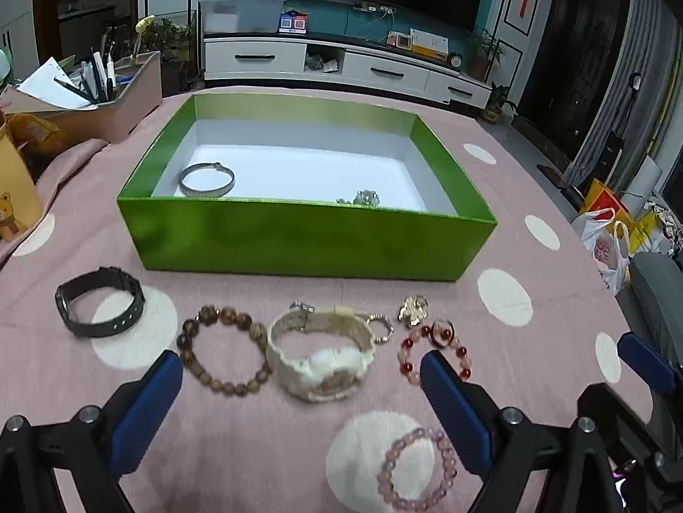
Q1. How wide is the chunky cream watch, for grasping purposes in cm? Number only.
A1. 6.2

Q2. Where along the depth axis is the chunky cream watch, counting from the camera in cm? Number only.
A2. 15.4

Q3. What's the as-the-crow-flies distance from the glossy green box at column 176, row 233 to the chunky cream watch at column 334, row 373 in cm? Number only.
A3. 13.6

